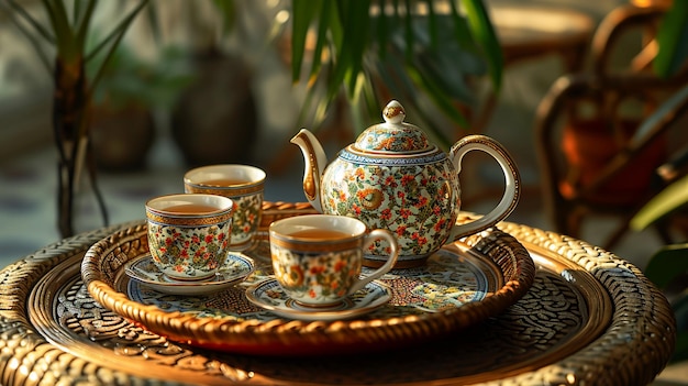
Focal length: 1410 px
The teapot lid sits 1.27 metres from the camera.
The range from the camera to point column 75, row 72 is 1.61 metres.
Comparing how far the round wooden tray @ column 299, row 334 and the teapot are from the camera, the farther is the teapot.
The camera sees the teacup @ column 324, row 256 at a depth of 1.12 metres.
